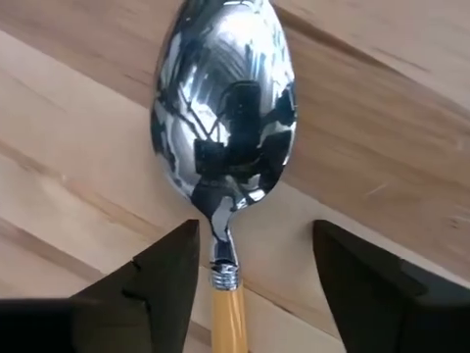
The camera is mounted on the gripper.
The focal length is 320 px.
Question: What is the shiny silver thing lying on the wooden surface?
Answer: A metal spoon

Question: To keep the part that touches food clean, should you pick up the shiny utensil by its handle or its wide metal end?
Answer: Handle

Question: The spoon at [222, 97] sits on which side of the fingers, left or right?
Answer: Left.

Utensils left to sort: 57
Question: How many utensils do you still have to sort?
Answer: I still have 57 utensils to sort.

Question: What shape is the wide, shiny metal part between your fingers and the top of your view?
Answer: A rounded oval

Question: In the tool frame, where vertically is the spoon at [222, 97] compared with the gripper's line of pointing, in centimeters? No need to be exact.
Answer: Up by 5 cm.

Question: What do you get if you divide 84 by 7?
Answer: Twelve

